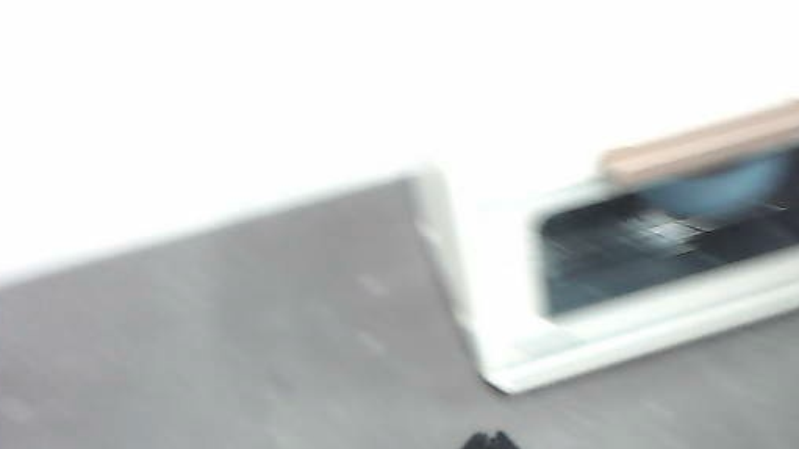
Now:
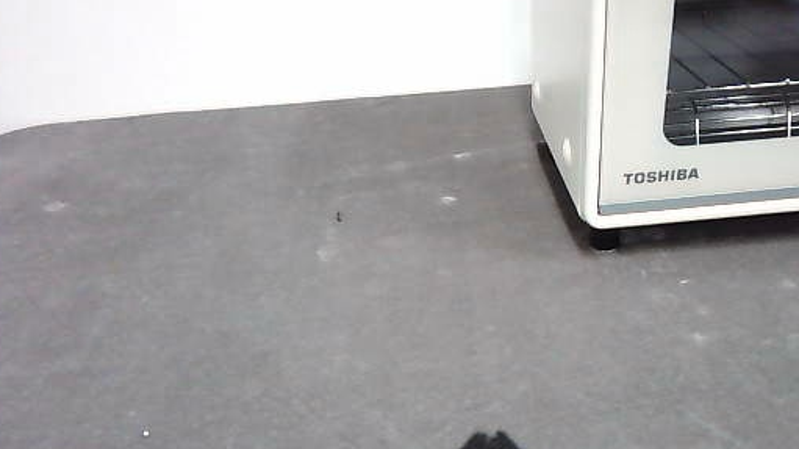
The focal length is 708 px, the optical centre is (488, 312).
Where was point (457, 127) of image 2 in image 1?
[361, 245]
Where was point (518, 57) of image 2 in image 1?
[402, 157]
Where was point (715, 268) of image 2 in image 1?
[595, 392]
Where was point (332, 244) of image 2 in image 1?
[280, 416]
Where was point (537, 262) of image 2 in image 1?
[455, 408]
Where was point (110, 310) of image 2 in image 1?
out of view
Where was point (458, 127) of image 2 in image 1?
[362, 244]
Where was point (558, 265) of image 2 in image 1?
[473, 409]
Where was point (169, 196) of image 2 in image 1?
[118, 378]
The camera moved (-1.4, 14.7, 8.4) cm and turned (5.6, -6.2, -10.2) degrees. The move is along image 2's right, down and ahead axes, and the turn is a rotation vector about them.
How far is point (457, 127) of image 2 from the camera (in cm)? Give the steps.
Match in image 1: (361, 245)
Lens distortion: small
With the camera's turn undone = (361, 245) rotated by (-5.6, 6.2, 10.2) degrees = (446, 300)
Shift in y = 300 - 127 = 173 px
Pixels from centre = 300 - 312 = -12 px
Depth = (focal length * move down - pixels from centre * move ahead) / shift = (708 * 14.7 - (-12) * 8.4) / 173 = (10407.6 - (-100.8)) / 173 = 10508.4 / 173 = 60.7 cm
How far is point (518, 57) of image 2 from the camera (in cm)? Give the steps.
Match in image 1: (402, 157)
Lens distortion: small
With the camera's turn undone = (402, 157) rotated by (-5.6, 6.2, 10.2) degrees = (502, 223)
Shift in y = 223 - 57 = 166 px
Pixels from centre = 223 - 312 = -89 px
Depth = (focal length * move down - pixels from centre * move ahead) / shift = (708 * 14.7 - (-89) * 8.4) / 166 = (10407.6 - (-747.6)) / 166 = 11155.2 / 166 = 67.2 cm
